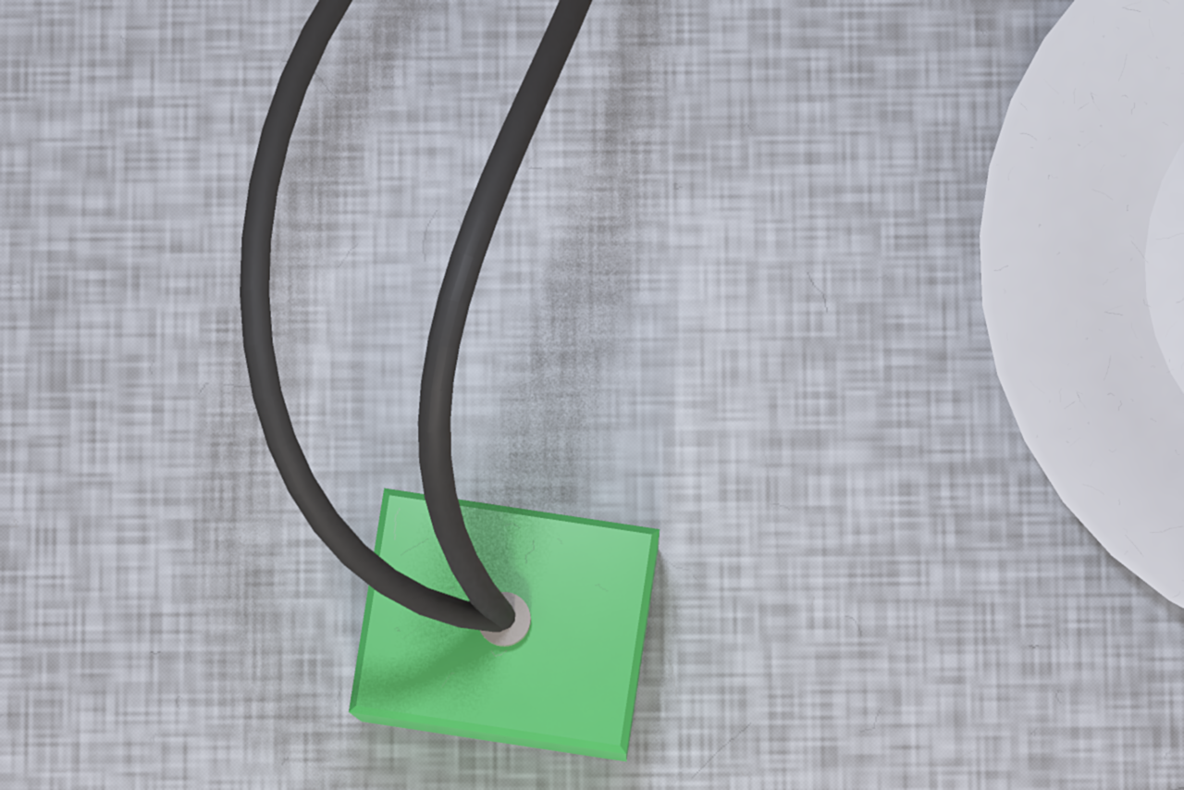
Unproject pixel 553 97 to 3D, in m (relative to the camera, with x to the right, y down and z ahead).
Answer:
(-0.011, -0.088, 1.170)

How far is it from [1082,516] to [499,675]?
0.576 ft

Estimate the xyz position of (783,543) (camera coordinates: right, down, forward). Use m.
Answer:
(0.056, 0.043, 1.151)

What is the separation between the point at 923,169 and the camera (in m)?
1.17

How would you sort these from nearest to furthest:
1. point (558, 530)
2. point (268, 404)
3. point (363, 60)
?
1. point (268, 404)
2. point (558, 530)
3. point (363, 60)

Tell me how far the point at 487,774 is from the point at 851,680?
0.11m

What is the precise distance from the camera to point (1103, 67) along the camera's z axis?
115.2cm

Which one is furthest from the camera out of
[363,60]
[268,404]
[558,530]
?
[363,60]

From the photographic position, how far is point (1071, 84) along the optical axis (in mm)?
1149

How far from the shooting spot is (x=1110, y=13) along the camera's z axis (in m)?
1.15

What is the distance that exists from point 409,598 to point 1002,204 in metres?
0.23

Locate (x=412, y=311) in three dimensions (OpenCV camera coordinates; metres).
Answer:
(-0.053, -0.025, 1.162)

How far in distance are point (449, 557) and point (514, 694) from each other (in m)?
0.09

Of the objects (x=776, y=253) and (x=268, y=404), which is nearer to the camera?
(x=268, y=404)

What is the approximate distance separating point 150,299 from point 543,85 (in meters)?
0.23

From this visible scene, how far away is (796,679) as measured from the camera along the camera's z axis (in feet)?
3.76

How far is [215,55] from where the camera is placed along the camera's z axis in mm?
1172

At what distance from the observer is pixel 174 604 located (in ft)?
3.78

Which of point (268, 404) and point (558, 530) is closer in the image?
point (268, 404)

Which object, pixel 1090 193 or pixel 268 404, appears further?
pixel 1090 193

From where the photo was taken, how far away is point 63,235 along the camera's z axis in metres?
1.17

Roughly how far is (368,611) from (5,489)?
131mm

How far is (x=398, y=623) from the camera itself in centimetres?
109.2
